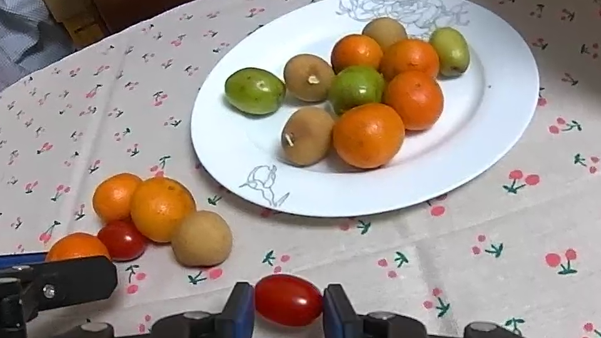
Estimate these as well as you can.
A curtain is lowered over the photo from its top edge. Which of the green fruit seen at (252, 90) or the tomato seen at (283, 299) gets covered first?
The green fruit.
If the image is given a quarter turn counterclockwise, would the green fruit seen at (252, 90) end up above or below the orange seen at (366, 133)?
Below.
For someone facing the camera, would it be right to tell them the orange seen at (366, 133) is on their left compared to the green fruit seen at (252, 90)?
Yes.
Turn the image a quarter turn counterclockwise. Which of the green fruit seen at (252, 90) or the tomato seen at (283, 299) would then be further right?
The tomato.
